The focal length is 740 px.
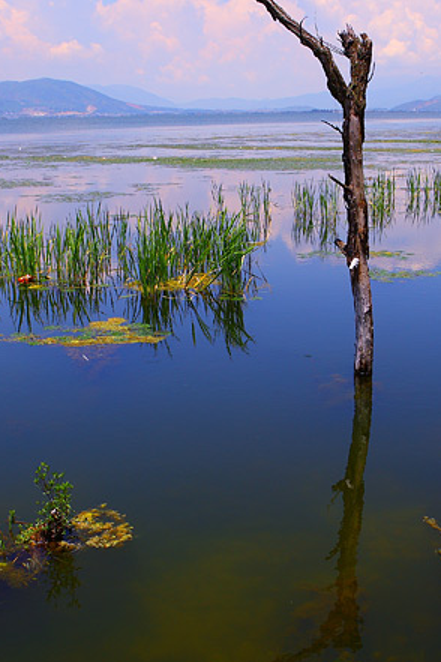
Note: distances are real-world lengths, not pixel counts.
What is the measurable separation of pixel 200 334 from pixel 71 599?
594 cm

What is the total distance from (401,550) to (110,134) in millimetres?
75323

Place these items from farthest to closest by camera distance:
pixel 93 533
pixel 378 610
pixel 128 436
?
pixel 128 436
pixel 93 533
pixel 378 610

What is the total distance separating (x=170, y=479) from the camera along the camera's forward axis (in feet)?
18.7

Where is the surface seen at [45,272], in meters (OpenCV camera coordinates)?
(-2.97, -0.97, 12.80)

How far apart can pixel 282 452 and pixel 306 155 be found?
100 ft

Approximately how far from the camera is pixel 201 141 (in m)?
53.5

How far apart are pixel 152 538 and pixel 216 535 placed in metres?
0.43

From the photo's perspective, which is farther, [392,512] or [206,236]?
[206,236]

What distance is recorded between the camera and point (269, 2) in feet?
24.1

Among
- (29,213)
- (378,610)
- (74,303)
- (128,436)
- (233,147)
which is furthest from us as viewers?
(233,147)

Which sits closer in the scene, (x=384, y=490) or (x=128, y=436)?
(x=384, y=490)

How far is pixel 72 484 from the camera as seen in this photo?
5.55 meters

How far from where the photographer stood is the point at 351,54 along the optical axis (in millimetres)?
7228

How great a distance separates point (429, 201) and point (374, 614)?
17.5 metres

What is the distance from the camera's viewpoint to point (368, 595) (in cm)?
418

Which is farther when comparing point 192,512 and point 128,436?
point 128,436

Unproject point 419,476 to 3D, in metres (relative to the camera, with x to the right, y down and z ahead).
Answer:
(1.57, 1.15, 5.66)

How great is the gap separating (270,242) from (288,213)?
337 centimetres

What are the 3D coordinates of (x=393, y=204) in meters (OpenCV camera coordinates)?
(4.50, -3.23, 19.16)

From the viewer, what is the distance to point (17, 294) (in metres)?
12.0

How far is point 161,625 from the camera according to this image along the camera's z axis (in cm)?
400

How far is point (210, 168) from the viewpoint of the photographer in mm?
29829
